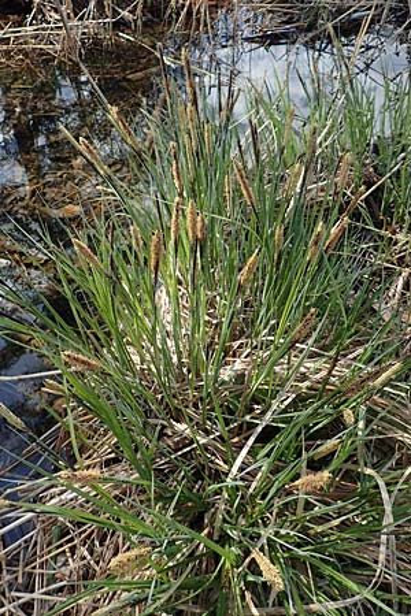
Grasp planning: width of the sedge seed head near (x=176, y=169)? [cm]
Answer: 0.5 cm
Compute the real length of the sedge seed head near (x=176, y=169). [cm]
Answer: 4.0 cm
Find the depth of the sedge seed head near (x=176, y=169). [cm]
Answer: 74.2 cm
